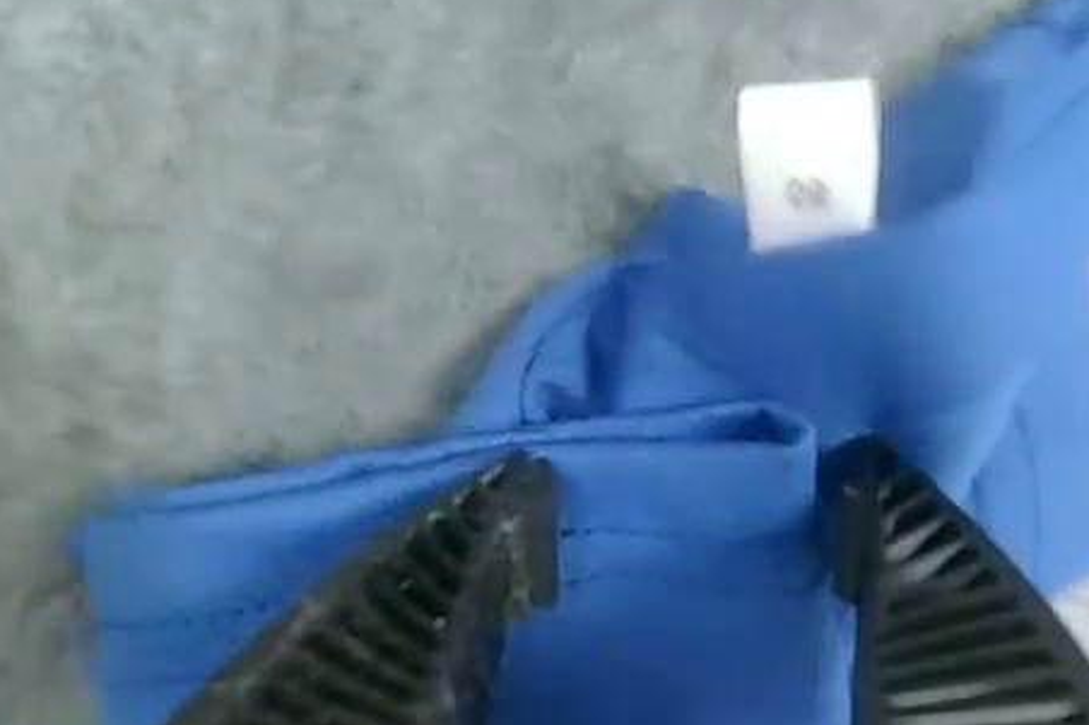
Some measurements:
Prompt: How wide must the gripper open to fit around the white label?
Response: 1.7 centimetres

